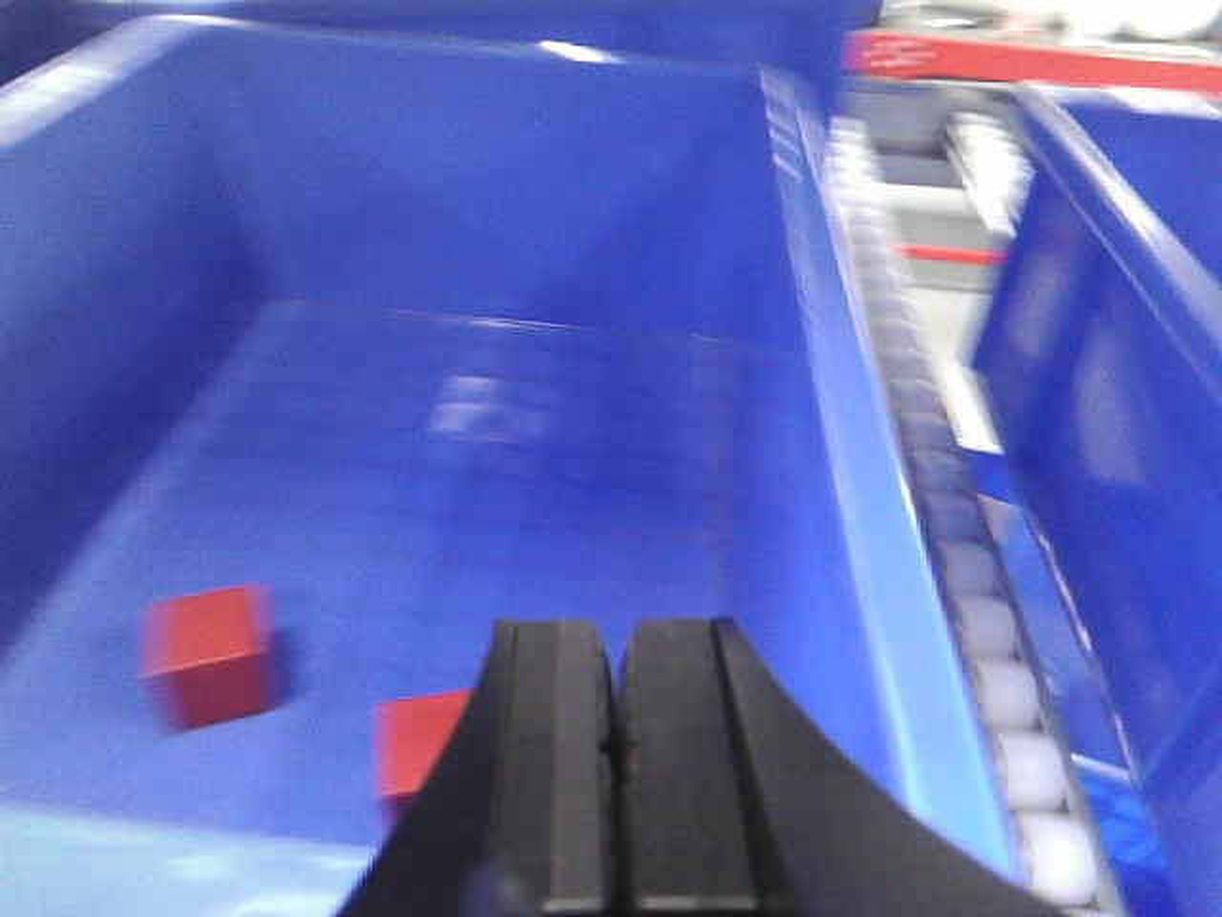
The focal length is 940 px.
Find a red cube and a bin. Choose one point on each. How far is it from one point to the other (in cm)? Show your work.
Red cube: at (205, 667), depth ≈ 33.8 cm
Bin: at (1100, 344), depth ≈ 41.5 cm
Gap in the image plane ≈ 37.9 cm
Depth gap = 41.5 − 33.8 = 7.7 cm
Straight-line distance = √(gap in the image plane² + depth gap²) = √(37.9² + 7.7²) = 38.7 cm
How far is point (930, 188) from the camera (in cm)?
107.0
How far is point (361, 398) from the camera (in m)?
0.53
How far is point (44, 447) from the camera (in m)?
0.42
